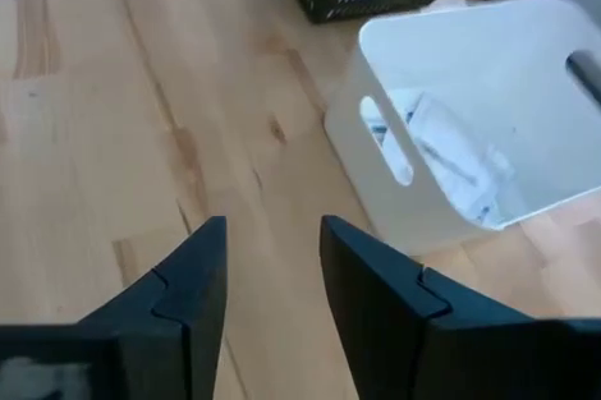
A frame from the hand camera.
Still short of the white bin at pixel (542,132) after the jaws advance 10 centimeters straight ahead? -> Yes
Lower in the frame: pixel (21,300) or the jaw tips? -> Pixel (21,300)
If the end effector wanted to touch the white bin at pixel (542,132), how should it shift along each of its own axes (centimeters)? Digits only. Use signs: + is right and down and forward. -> (22.6, 3.2, 22.2)
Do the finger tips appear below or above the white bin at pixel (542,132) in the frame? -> Below
